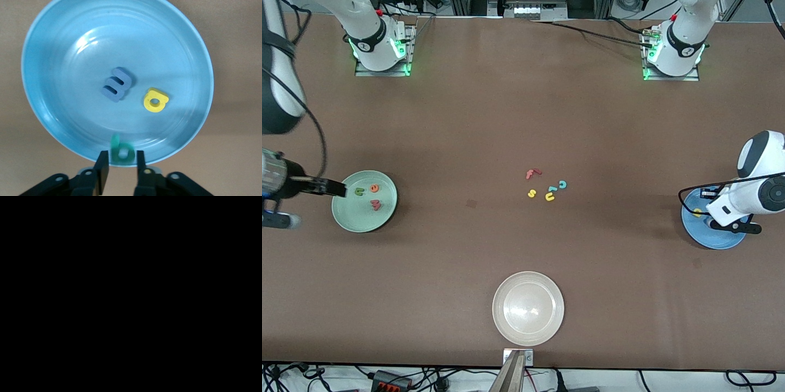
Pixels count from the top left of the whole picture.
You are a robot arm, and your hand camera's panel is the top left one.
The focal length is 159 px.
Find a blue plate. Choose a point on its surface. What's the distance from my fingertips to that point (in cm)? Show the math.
Where the fingertips would meet: at (122, 159), depth ≈ 16.4 cm
Blue plate: at (41, 53), depth ≈ 16.0 cm
Forward = object depth - fingertip depth = 16.0 - 16.4 = -0.4 cm
Right of the fingertips ≈ -8.2 cm
Down from the fingertips ≈ -11.0 cm
Straight-line distance = √(forward² + right² + down²) = √((-0.4)² + (-8.2)² + (-11.0)²) = 13.7 cm
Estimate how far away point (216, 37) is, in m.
0.150
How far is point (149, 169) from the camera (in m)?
0.119
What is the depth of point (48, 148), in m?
0.243
